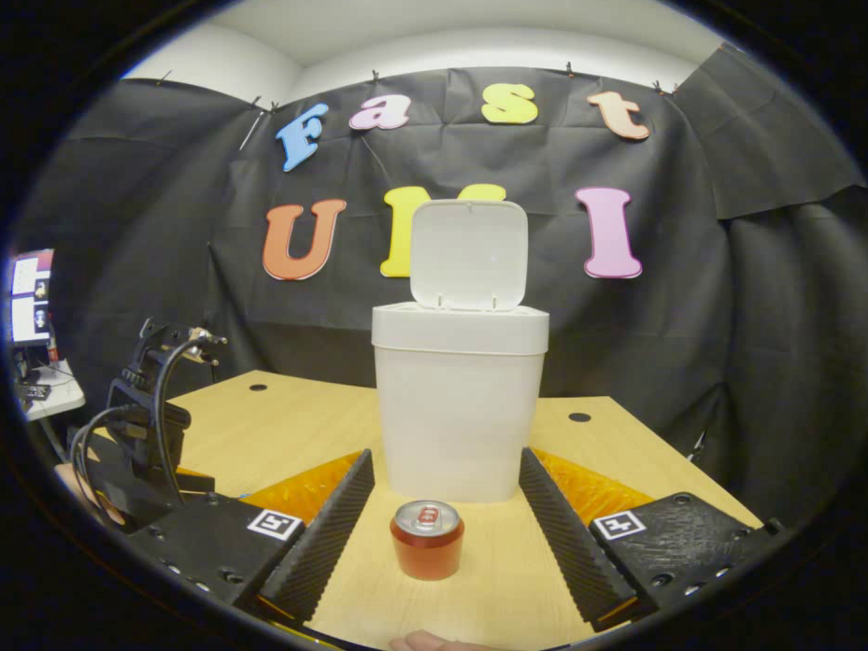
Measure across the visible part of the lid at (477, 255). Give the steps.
Real size ≈ 19.2 cm
Edges: (410, 255), (527, 255)
Apparent size = 527 − 410 = 117 px
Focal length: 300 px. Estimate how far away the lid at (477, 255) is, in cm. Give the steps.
Distance from the camera = focal length × real size / apparent size = 300 × 19.2 / 117 = 49.2 cm
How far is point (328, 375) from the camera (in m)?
0.86
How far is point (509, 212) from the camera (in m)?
0.46
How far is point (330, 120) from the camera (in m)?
0.82
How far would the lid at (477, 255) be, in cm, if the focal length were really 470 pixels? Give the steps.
Distance from the camera = focal length × real size / apparent size = 470 × 19.2 / 117 = 77.1 cm
